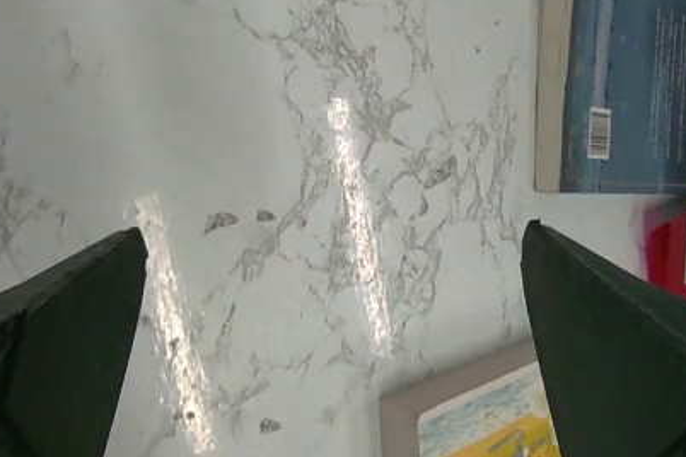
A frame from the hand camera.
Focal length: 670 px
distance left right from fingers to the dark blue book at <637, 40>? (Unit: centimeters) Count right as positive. 19.2
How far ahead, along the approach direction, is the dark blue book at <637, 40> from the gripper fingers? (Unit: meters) 0.246
